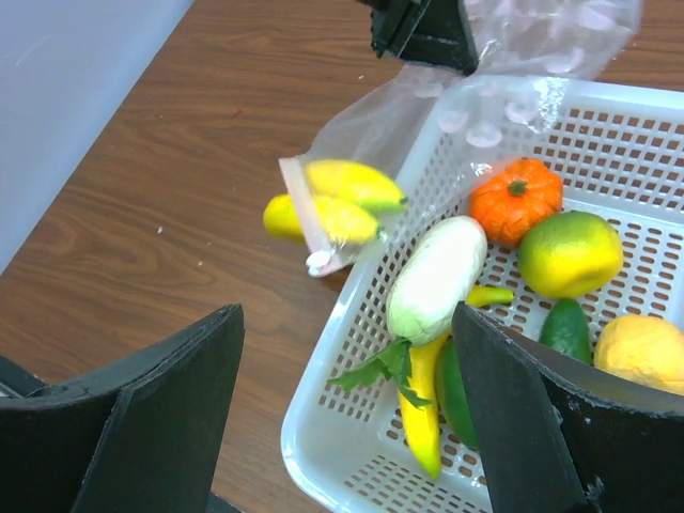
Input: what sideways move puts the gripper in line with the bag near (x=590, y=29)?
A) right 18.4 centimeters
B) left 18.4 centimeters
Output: A
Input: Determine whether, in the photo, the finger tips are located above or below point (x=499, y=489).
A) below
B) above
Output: B
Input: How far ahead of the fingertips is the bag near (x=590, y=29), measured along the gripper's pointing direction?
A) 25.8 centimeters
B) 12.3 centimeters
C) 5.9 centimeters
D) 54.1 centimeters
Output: A
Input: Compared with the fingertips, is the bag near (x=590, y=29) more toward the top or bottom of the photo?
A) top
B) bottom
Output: A
